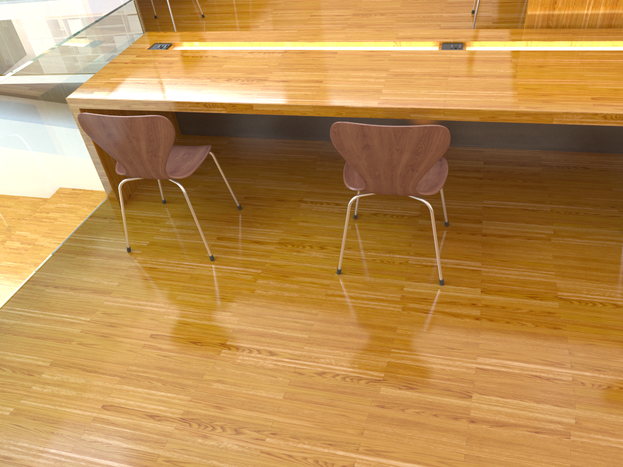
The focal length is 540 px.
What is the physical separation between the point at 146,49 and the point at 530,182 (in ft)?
6.48

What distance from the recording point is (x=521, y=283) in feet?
6.79

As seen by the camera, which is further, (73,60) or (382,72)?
(73,60)

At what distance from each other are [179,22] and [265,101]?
1924 mm

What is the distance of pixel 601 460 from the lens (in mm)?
1534

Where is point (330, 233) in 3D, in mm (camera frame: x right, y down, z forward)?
(85, -1, 2404)

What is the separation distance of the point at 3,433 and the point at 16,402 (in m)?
0.12

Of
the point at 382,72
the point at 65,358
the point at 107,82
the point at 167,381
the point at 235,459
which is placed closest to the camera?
the point at 235,459

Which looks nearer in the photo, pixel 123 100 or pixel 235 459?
pixel 235 459

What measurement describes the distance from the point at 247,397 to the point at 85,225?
1347mm

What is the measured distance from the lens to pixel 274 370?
73.9 inches

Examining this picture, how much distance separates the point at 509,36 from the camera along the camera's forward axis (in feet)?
7.75

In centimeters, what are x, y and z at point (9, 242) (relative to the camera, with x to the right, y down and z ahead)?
(-125, 4, 224)

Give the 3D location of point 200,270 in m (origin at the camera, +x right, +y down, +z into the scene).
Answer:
(-0.47, 0.16, 2.30)

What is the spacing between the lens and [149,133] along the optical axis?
197 centimetres

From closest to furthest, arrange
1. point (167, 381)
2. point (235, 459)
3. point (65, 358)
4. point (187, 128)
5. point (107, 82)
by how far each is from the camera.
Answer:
1. point (235, 459)
2. point (167, 381)
3. point (65, 358)
4. point (107, 82)
5. point (187, 128)

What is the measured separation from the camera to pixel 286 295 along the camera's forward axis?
2.14m

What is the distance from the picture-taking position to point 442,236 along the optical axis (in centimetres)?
231

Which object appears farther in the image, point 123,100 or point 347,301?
point 123,100

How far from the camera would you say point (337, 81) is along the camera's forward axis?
2184 mm

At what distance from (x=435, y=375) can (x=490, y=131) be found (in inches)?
57.0

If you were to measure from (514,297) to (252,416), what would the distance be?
1.05 meters

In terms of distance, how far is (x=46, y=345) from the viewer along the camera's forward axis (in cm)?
207
